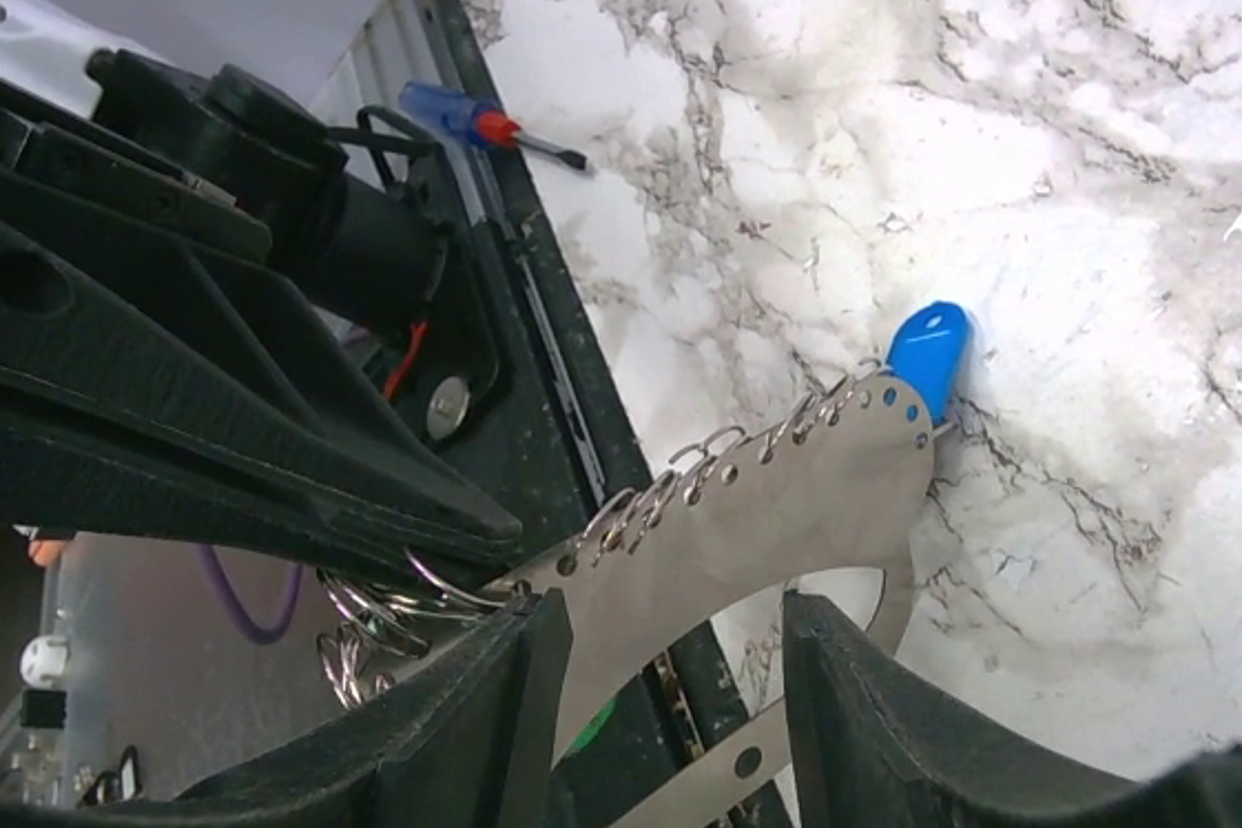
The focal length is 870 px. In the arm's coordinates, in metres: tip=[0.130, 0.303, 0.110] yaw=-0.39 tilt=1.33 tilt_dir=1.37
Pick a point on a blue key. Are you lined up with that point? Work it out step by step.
Blue key: at (928, 346)
Spot straight below the gripper: (921, 692)
Error right in the image ≈ 0.020 m
Error up in the image ≈ 0.087 m
Image right, in the arm's axes = (cos(yaw), sin(yaw)) = (cos(-0.39), sin(-0.39)) = (0.925, -0.380)
Image up, in the arm's axes = (-sin(yaw), cos(yaw)) = (0.380, 0.925)
Move = error right · image right + error up · image up = 0.020 · (0.925, -0.380) + 0.087 · (0.380, 0.925) = (0.052, 0.073) m
Goal = tip + move = (0.130, 0.303) + (0.052, 0.073) = (0.182, 0.376) m
Length of the move = √(0.052² + 0.073²) = 0.090 m
Lined up (within 0.02 m)? 0.090 ≥ 0.02, so no
